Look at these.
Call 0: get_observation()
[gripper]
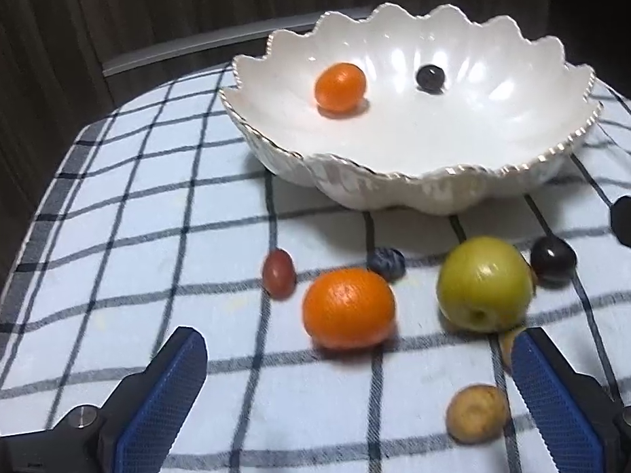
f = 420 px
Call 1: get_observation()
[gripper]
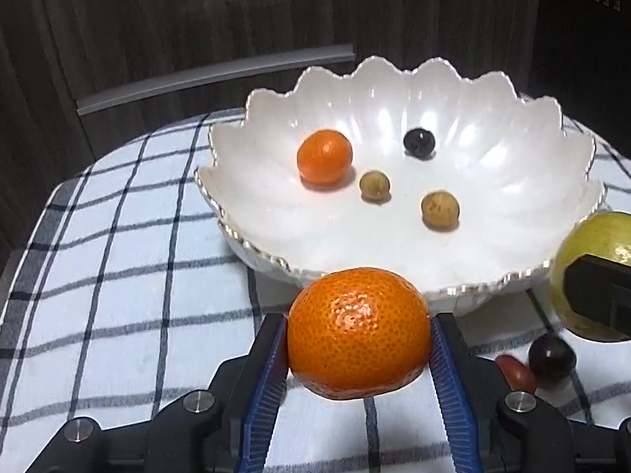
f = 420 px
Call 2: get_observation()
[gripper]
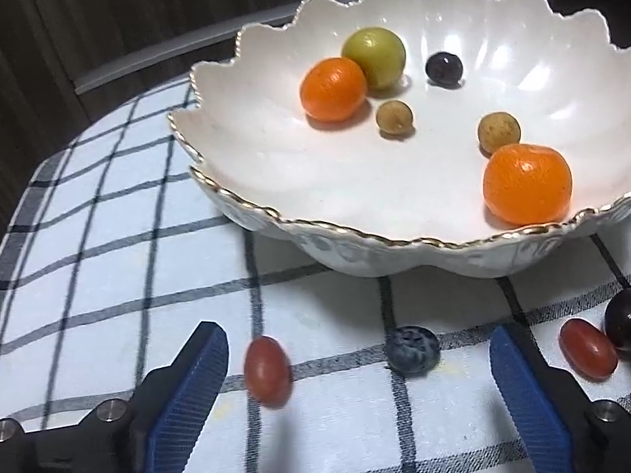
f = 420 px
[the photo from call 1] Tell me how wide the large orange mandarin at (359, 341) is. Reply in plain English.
I'd say 4.0 cm.
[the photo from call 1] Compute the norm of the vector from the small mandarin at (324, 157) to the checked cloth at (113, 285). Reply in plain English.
~18.9 cm
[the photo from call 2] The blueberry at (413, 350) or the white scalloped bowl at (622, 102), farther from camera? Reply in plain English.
Farther: the white scalloped bowl
